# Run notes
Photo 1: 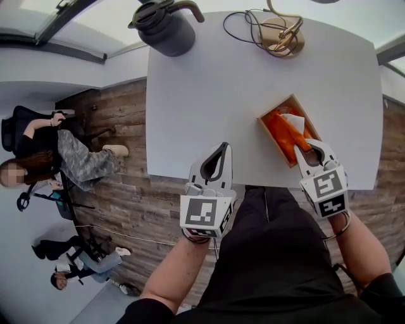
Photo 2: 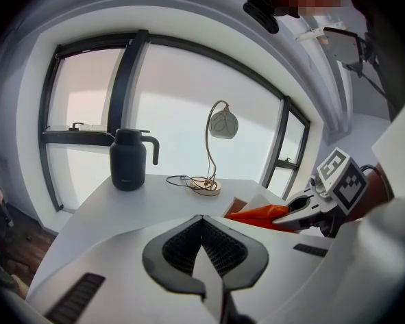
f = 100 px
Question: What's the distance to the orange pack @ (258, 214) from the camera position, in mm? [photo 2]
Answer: 191

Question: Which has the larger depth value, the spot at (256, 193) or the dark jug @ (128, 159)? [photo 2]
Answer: spot at (256, 193)

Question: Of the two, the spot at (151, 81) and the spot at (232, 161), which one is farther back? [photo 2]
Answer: spot at (232, 161)

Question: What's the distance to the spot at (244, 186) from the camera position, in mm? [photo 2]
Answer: 606

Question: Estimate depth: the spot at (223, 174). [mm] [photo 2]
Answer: 1096

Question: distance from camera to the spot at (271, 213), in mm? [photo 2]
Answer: 180

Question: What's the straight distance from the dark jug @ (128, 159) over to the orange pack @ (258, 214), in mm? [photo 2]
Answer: 398

